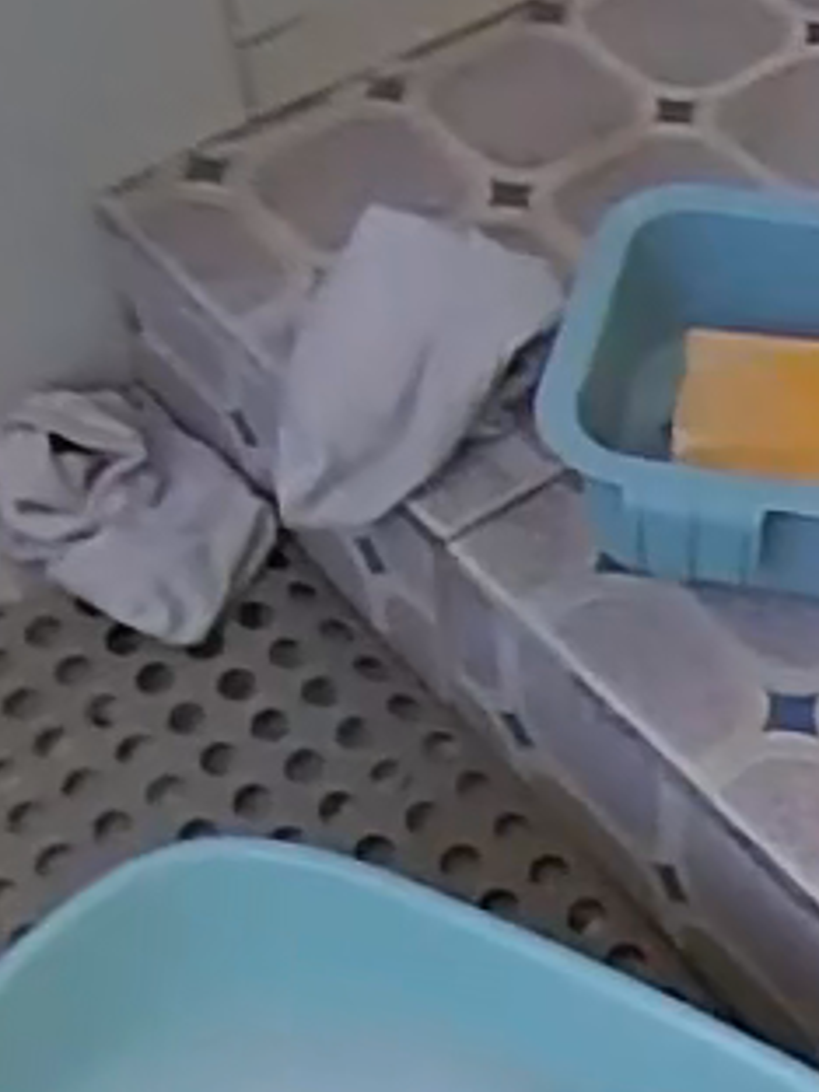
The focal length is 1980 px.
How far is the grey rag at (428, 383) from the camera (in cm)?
58.7
